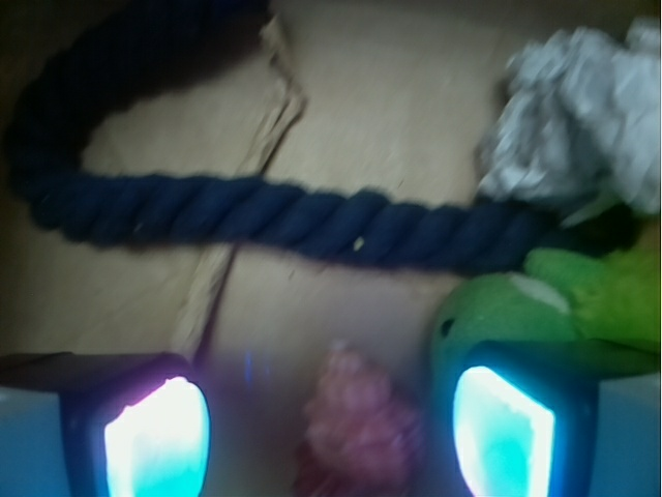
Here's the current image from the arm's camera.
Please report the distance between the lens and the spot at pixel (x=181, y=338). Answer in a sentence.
The photo places the spot at pixel (x=181, y=338) at a depth of 9.4 centimetres.
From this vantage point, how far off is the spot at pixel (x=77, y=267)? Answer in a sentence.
Along the camera's viewing axis, the spot at pixel (x=77, y=267) is 9.9 centimetres out.
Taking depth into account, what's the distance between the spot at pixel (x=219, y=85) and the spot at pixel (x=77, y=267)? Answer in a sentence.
A straight line from the spot at pixel (x=219, y=85) to the spot at pixel (x=77, y=267) would be 6.9 centimetres long.
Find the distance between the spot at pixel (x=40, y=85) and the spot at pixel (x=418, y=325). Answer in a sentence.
The vector from the spot at pixel (x=40, y=85) to the spot at pixel (x=418, y=325) has a length of 12.6 centimetres.
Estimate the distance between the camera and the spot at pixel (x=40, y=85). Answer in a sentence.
From where the picture was taken, the spot at pixel (x=40, y=85) is about 9.0 centimetres away.
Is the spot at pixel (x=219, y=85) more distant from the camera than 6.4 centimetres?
yes
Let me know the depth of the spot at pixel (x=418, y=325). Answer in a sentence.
The camera sees the spot at pixel (x=418, y=325) at a depth of 9.2 centimetres.
